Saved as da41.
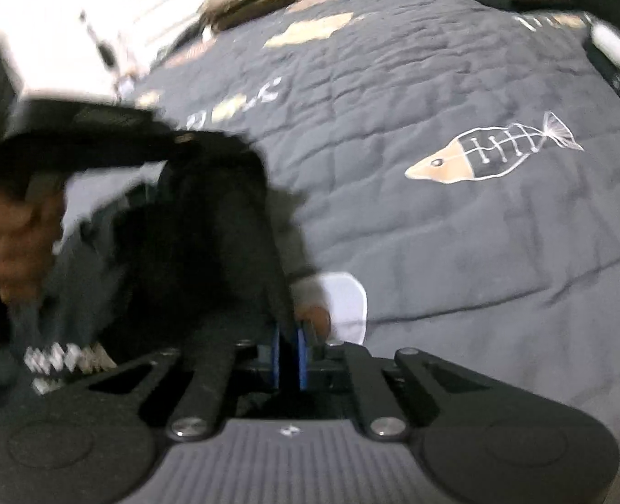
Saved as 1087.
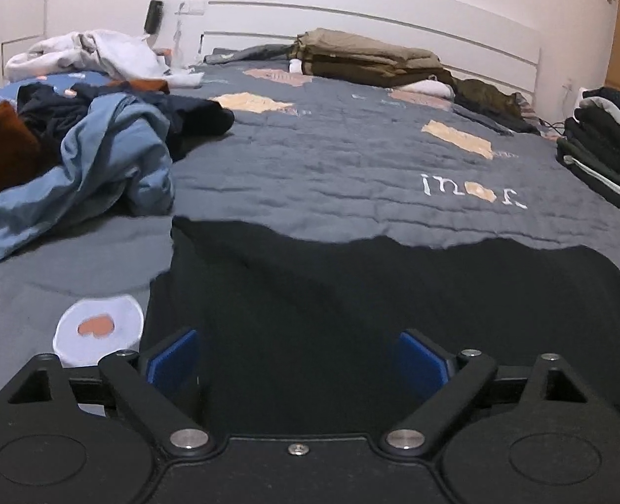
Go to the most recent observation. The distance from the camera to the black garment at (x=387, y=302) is 26.5 cm.
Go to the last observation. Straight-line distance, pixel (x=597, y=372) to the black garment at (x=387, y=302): 19.5 cm.
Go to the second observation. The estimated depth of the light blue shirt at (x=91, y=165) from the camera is 29.1 cm.
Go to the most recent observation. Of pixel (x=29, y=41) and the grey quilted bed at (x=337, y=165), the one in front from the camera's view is the grey quilted bed at (x=337, y=165).
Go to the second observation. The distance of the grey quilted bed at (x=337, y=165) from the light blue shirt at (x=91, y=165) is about 35.7 cm.
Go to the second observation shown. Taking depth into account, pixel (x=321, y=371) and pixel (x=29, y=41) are 246.8 cm apart.
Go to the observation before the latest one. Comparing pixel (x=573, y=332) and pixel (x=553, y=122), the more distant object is pixel (x=553, y=122).
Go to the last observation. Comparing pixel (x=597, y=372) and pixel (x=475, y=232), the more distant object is pixel (x=475, y=232).
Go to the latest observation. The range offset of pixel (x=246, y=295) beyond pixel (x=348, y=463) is 17.8 cm.
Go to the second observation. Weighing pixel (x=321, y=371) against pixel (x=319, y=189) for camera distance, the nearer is pixel (x=321, y=371).
